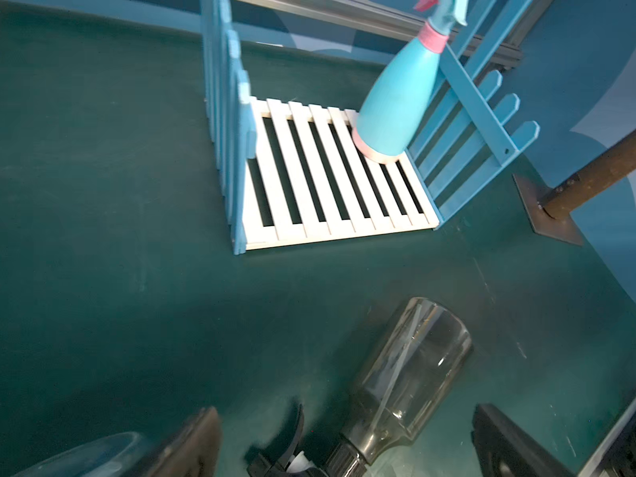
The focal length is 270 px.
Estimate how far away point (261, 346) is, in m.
0.245
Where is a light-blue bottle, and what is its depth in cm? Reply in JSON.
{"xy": [392, 111], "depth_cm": 33.6}
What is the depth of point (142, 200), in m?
0.261
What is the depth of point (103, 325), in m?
0.210
